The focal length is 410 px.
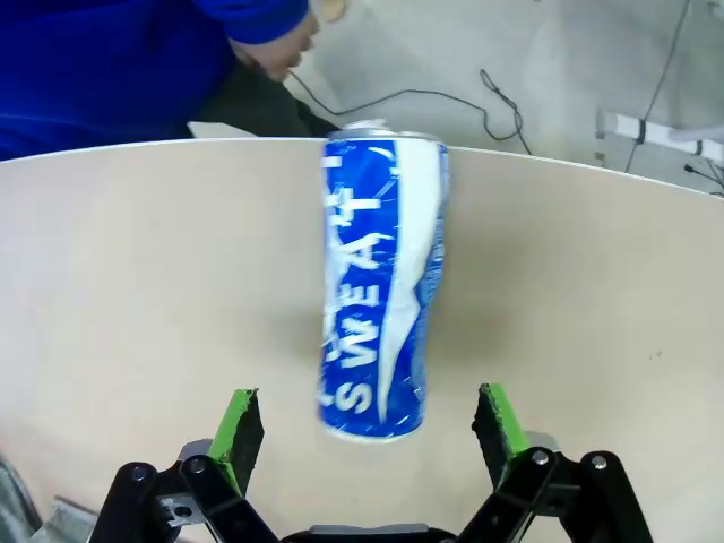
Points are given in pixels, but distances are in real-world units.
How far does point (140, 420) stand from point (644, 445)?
13.13 inches

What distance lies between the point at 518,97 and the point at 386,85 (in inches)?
13.15

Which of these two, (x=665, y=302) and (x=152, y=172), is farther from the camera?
(x=152, y=172)

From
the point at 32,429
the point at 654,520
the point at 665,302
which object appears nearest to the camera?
the point at 665,302

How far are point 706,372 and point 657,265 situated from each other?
0.085 m

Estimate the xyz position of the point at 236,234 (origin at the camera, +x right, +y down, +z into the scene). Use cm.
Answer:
(-6.6, -2.4, 20.8)

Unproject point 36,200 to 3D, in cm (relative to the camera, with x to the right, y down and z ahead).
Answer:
(-23.9, -5.8, 22.7)

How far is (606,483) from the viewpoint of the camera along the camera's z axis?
0.092 m

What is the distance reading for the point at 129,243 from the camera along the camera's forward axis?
8.64 inches

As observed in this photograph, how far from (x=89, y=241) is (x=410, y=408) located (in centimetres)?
22.1

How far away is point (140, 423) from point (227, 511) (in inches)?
7.67

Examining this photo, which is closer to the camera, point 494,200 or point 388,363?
point 388,363

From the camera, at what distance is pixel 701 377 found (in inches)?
7.20

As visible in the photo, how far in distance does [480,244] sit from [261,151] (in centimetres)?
12.0

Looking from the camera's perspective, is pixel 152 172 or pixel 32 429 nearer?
pixel 152 172

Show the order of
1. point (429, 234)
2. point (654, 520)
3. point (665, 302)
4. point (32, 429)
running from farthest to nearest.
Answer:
point (32, 429) > point (654, 520) > point (665, 302) > point (429, 234)

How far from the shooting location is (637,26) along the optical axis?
787 millimetres

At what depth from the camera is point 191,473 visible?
0.108 meters

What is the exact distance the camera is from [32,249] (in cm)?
23.5

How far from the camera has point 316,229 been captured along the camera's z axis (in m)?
0.201

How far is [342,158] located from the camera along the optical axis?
14.6 centimetres

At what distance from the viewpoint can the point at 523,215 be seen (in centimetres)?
18.6

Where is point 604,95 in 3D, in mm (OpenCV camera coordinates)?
(630, -478, 853)
